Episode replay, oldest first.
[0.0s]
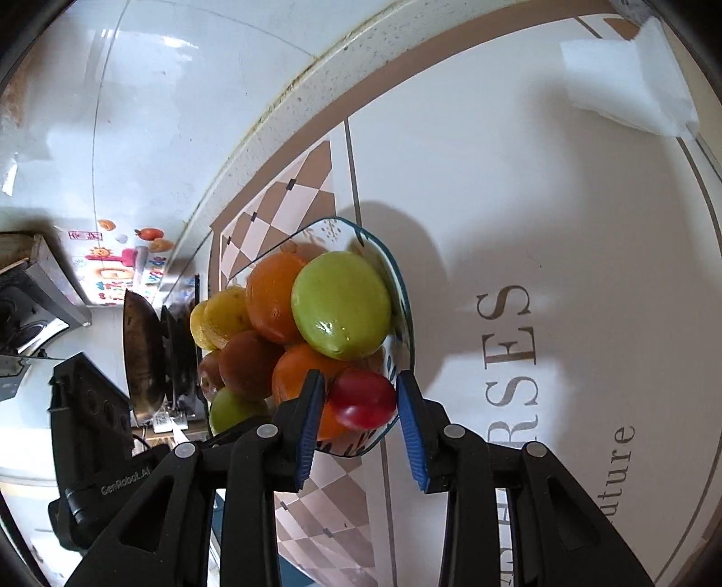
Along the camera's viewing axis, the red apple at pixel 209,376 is 24 cm out.
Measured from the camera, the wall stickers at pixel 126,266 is 52 cm away.
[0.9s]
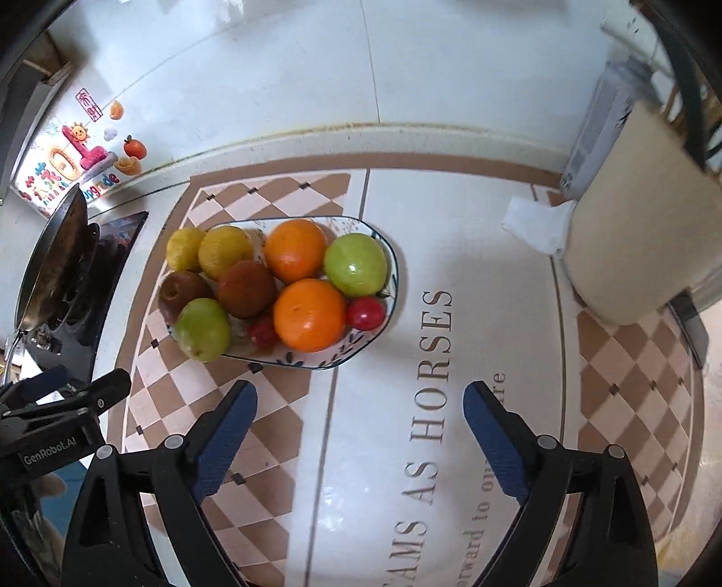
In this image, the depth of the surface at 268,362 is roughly 23 cm.
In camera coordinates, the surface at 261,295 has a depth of 23 cm.
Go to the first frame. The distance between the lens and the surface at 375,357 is 17 cm.
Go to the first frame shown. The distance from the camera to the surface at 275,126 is 24 cm.
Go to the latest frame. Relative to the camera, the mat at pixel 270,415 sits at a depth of 24 cm.
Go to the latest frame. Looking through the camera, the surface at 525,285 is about 25 cm away.
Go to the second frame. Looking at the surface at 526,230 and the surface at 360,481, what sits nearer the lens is the surface at 360,481.
